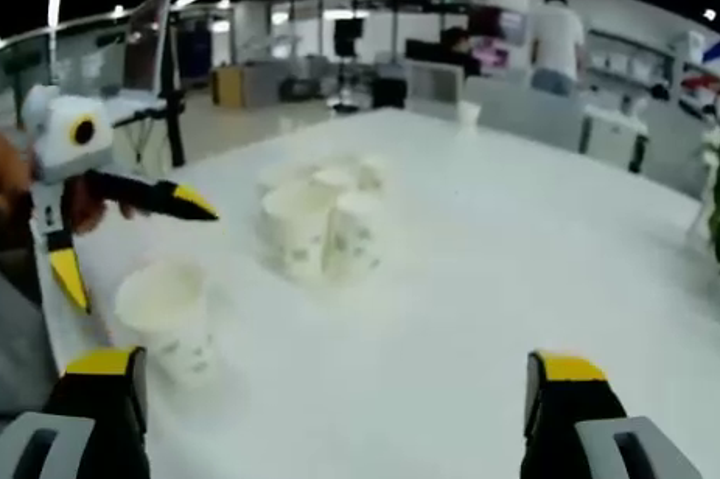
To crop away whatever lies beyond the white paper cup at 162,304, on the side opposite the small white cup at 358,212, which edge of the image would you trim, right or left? Left.
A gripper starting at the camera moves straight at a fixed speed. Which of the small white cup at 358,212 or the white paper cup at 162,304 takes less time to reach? The white paper cup.
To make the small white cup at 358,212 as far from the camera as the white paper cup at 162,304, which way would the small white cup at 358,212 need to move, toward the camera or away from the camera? Toward the camera.
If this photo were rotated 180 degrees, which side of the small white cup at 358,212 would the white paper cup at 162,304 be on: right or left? Right.
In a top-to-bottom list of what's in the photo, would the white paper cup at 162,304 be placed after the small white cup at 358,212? Yes.
